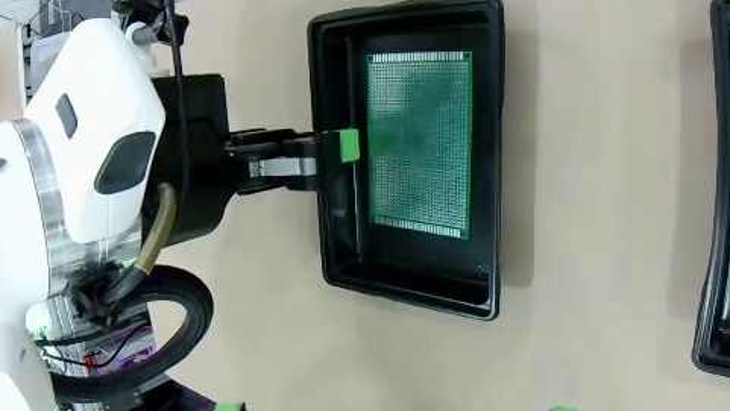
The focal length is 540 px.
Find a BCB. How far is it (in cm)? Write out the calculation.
Pixel: (421, 140)
Edge pixels: (419, 52), (419, 231)
Size in pixels = 231 - 52 = 179 px
Real size ≈ 12.0 cm
Distance = focal length * real size / size in pixels = 540 * 12.0 / 179 = 36.2 cm
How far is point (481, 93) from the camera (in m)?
0.314
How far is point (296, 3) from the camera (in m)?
0.376
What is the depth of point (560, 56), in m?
0.280
